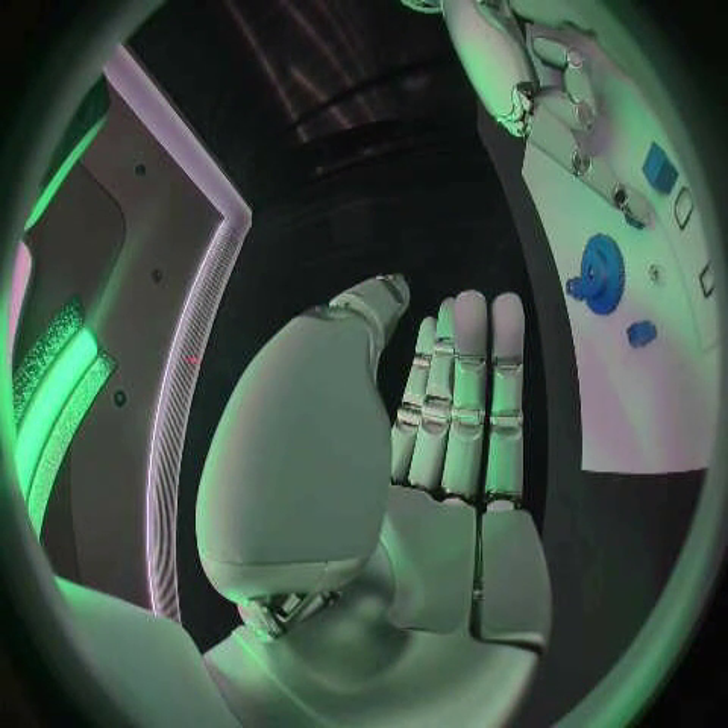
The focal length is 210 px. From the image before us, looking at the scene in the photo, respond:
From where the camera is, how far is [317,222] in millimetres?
1055

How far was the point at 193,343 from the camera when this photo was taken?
43.98 inches

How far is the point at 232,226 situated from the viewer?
132.5cm

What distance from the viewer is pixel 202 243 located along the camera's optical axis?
1.139 metres

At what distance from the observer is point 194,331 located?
44.39 inches

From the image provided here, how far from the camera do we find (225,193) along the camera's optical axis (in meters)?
1.182

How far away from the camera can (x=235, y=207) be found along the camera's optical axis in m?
1.288

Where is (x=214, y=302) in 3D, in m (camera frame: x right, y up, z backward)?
(-1.120, 0.359, -1.238)

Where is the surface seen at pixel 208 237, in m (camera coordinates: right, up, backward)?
(-1.209, 0.770, -1.174)

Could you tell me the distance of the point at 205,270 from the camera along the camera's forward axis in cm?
117.2

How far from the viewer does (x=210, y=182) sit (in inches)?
41.48
